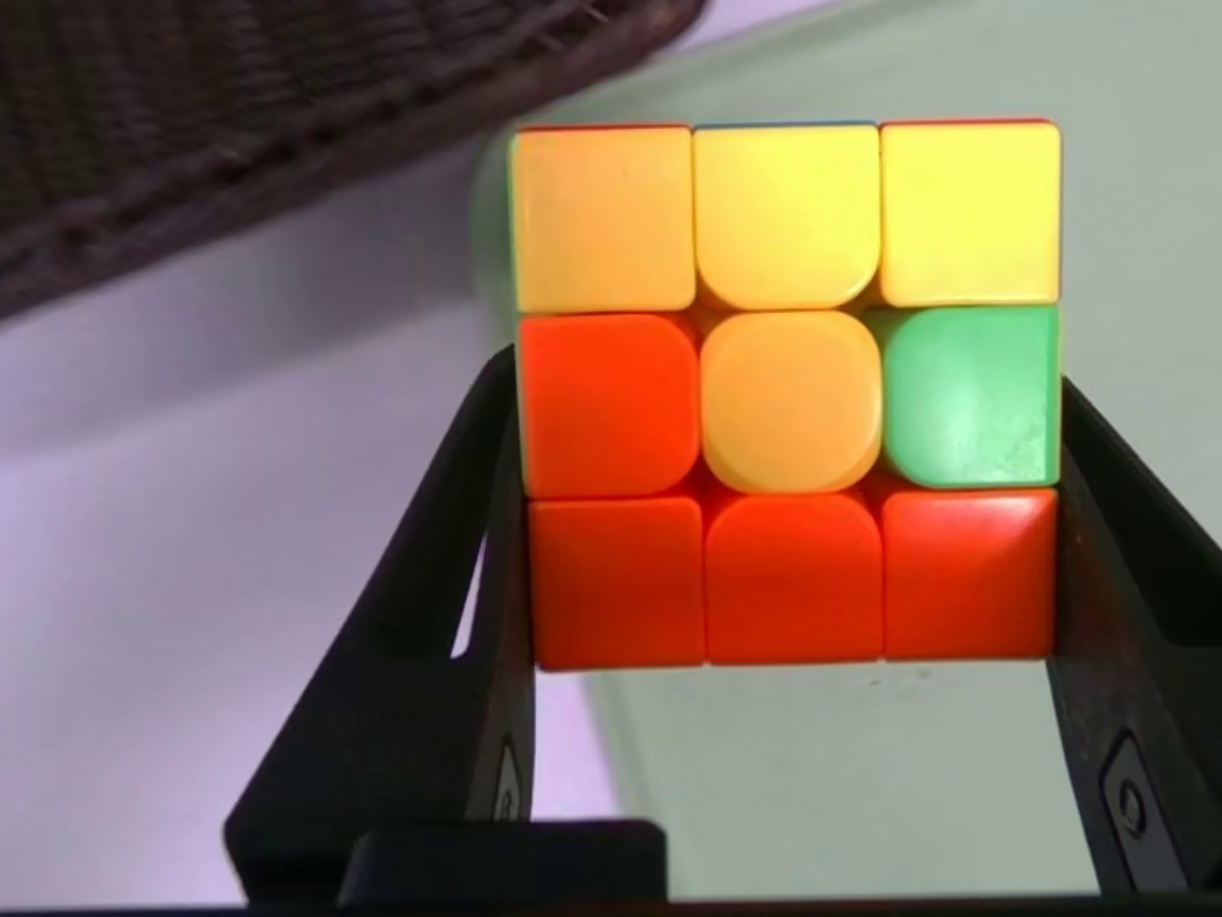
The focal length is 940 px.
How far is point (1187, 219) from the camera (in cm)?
24.6
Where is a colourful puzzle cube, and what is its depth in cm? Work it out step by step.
Position in the image: (786, 388)
Edge pixels: (520, 400), (1059, 387)
Size in pixels = sqrt((1059 - 520)^2 + (400 - 387)^2) = 539 px
Actual size: about 6.2 cm
Depth = focal length * actual size / size in pixels = 940 * 6.2 / 539 = 10.8 cm
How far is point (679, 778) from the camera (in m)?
0.268
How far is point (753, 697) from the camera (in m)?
0.265
